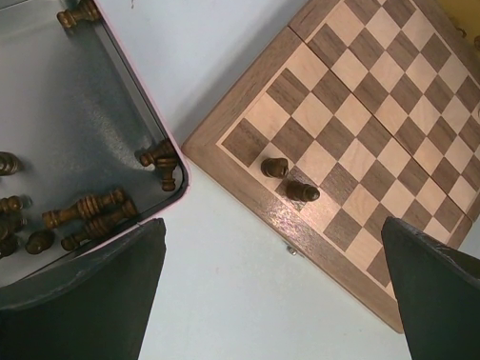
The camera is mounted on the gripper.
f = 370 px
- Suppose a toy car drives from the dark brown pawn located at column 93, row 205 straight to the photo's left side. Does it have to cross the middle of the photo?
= no
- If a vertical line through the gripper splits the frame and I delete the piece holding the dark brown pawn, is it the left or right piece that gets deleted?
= left
